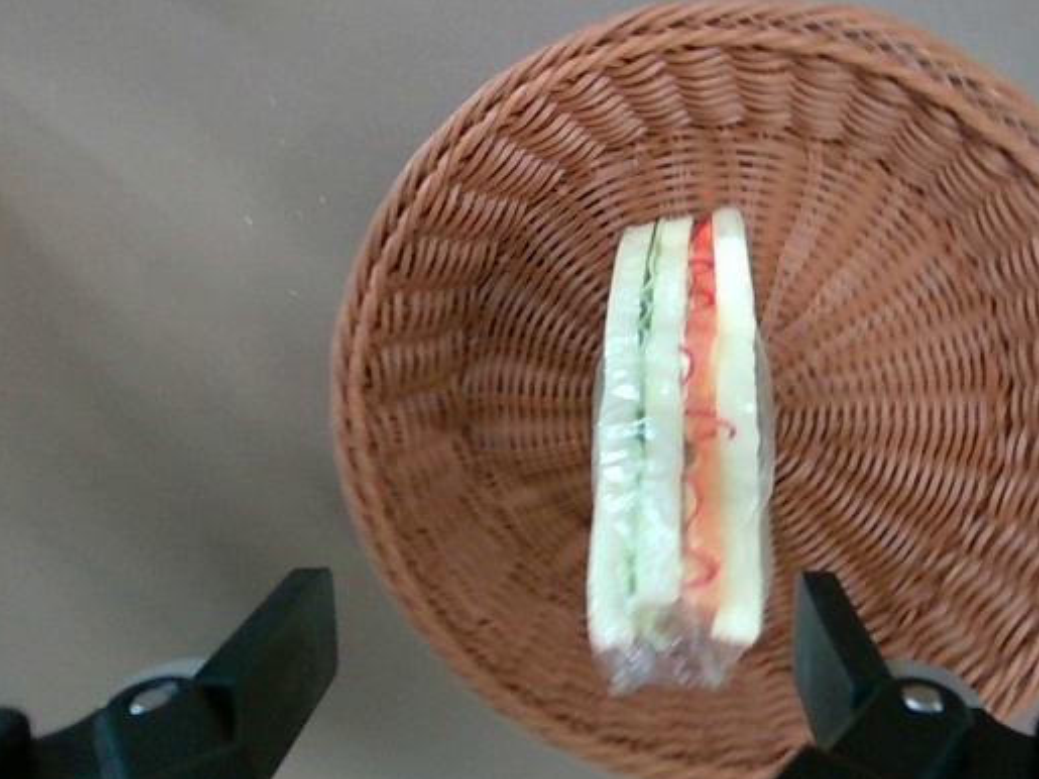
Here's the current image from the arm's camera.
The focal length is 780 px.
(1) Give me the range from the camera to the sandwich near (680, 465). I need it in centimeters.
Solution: approximately 23.4cm
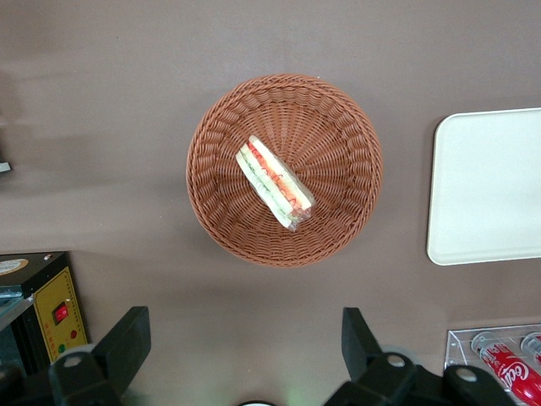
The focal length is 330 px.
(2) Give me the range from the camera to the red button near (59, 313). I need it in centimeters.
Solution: approximately 52.5cm
